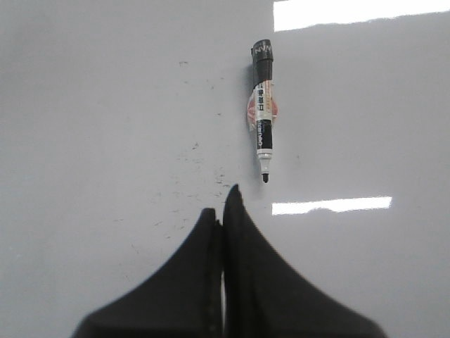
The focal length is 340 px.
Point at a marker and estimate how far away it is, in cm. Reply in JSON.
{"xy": [261, 51], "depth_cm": 33.7}
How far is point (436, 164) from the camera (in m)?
0.33
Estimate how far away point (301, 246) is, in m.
0.32
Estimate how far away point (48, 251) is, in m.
0.34
